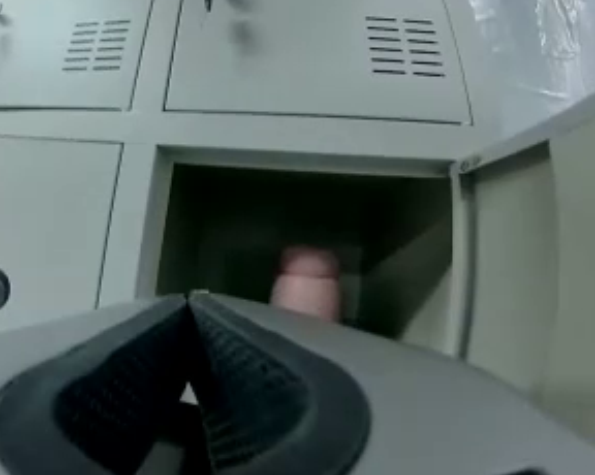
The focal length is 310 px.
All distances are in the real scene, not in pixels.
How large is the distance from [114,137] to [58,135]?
6.0 centimetres

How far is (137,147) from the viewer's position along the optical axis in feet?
0.729

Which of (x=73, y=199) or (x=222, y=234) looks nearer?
(x=73, y=199)

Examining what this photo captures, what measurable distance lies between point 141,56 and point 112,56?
0.030 metres

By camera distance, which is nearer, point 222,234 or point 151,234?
point 151,234

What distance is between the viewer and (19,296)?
21.0 centimetres

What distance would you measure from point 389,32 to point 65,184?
0.322 metres

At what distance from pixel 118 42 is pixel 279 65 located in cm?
15.8

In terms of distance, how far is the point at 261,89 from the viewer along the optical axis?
235mm

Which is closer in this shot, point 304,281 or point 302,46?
point 302,46

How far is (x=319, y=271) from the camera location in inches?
13.29

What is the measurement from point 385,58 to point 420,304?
0.291 metres

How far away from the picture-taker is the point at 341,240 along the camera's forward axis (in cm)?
65.7

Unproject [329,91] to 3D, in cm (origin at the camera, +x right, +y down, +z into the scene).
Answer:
(3.1, -11.5, 24.2)

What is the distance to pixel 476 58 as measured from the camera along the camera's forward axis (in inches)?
10.20

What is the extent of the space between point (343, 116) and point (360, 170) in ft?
0.151

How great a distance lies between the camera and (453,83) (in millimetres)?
256

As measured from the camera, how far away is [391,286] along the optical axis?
0.507 metres

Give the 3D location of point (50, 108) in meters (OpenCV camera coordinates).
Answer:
(-0.226, -0.111, 0.211)

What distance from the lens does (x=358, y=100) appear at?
0.803 ft

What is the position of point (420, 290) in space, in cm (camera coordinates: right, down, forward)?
(15.3, 6.8, 41.5)
